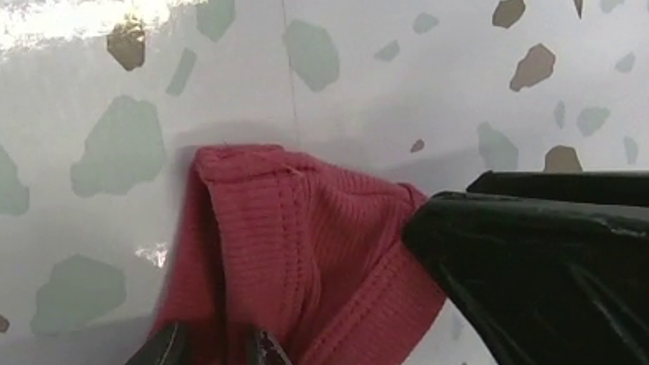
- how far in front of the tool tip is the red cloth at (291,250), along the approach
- ~15 millimetres.
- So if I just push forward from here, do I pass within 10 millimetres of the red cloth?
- No.
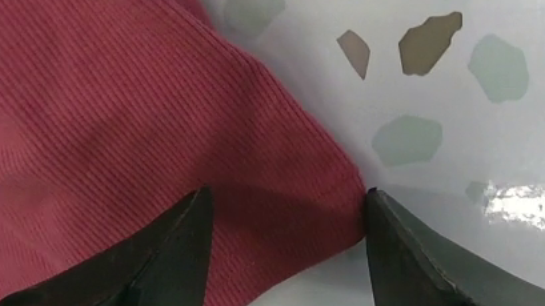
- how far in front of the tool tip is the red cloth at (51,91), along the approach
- ~19 millimetres.
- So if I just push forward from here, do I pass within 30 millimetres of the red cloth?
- No.
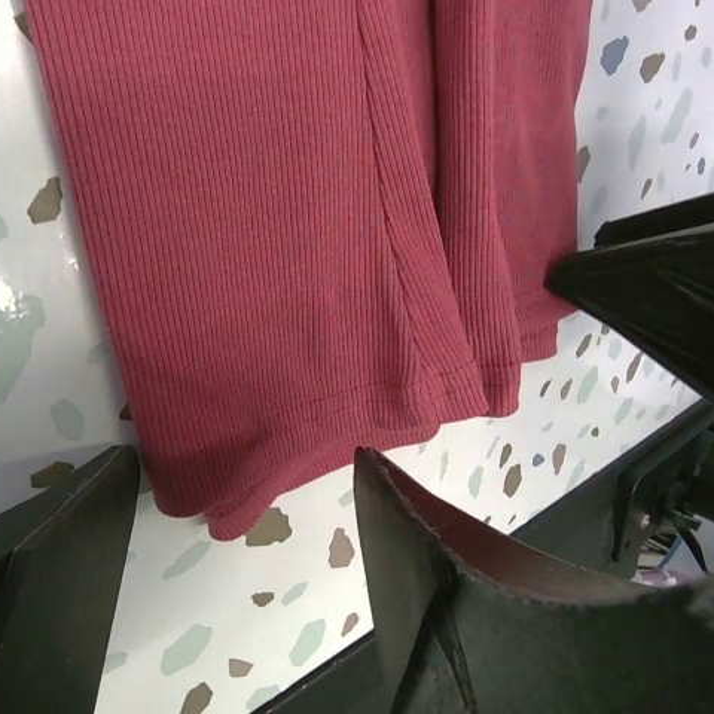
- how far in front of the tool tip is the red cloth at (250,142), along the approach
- ~47 millimetres.
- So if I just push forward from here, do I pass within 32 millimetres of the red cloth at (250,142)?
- No.
